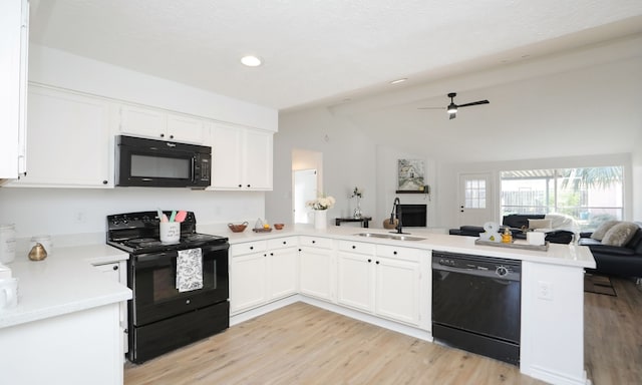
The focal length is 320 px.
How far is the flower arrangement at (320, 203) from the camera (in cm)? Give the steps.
Edge pixels: (306, 202), (335, 202)
True size ≈ 34.8 cm
Size in the image = 335 - 306 = 29 px
Depth = focal length · true size / size in the image = 320 · 34.8 / 29 = 384.0 cm
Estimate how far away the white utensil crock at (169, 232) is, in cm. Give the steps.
Edge pixels: (169, 221), (169, 244)
True size ≈ 19.5 cm
Size in the image = 244 - 221 = 23 px
Depth = focal length · true size / size in the image = 320 · 19.5 / 23 = 271.3 cm
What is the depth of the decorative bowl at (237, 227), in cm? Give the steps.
Edge pixels: (227, 226), (248, 224)
True size ≈ 22.9 cm
Size in the image = √((248 - 227)² + (226 - 224)²) = 21 px
Depth = focal length · true size / size in the image = 320 · 22.9 / 21 = 349.0 cm
